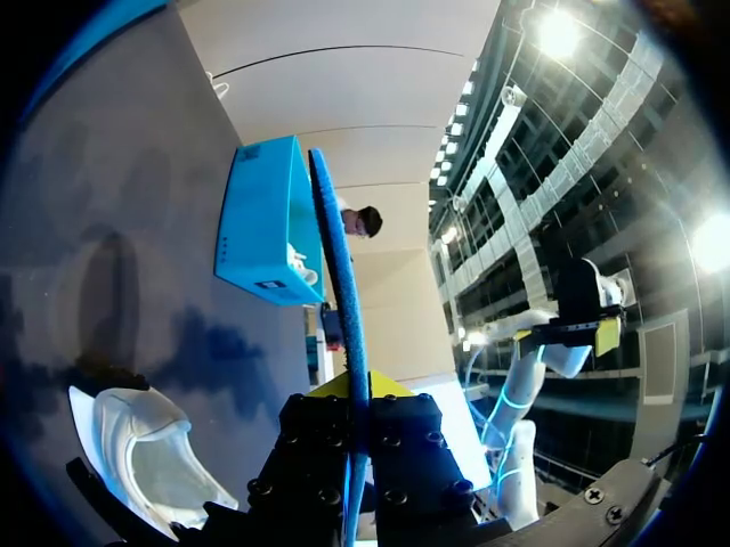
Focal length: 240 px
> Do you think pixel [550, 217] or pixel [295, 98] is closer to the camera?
pixel [295, 98]
